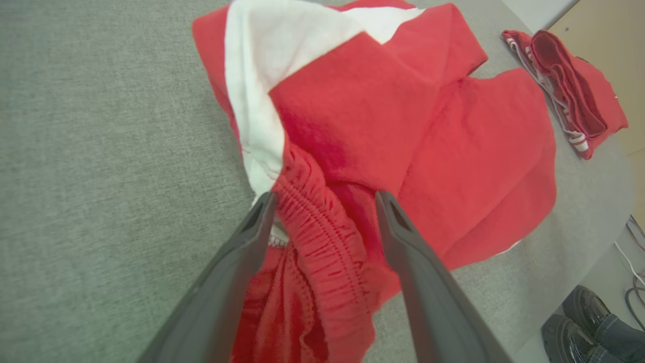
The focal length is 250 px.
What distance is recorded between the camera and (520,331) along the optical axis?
163 millimetres

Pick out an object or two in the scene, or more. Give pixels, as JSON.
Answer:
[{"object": "gathered elastic waistband", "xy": [322, 237]}]

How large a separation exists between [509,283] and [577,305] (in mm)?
728

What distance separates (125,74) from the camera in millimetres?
130

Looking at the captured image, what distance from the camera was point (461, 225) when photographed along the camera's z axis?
14.0 cm

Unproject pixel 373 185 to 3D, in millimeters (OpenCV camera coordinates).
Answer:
(25, -3, 119)

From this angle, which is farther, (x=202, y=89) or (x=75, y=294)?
(x=202, y=89)

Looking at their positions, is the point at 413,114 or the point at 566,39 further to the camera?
the point at 566,39

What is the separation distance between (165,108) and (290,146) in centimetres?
7.9

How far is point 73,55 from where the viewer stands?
0.411ft

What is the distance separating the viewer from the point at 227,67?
97 millimetres

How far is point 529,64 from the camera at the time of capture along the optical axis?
0.285 meters

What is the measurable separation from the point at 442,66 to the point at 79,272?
0.209 m

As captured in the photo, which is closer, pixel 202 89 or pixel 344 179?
pixel 344 179

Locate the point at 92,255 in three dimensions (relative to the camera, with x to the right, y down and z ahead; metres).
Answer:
(-0.098, 0.027, 0.100)

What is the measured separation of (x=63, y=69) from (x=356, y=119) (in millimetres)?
157

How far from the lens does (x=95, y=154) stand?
11.2 centimetres

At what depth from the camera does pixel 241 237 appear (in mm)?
81
